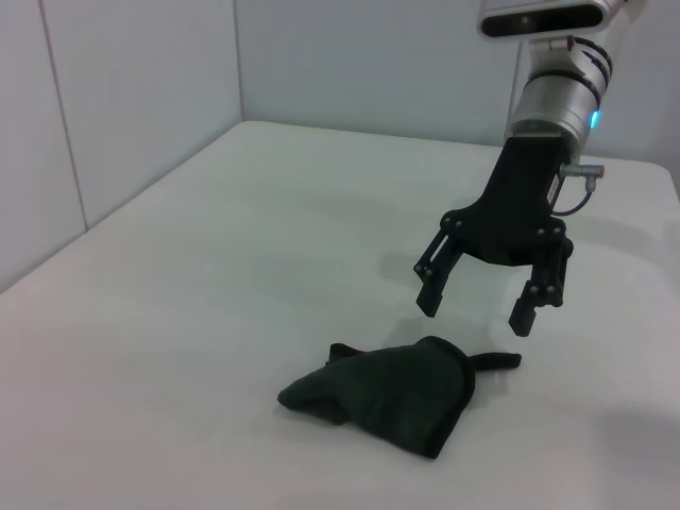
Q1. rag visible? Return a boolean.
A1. true

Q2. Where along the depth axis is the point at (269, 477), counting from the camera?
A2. around 40.4 cm

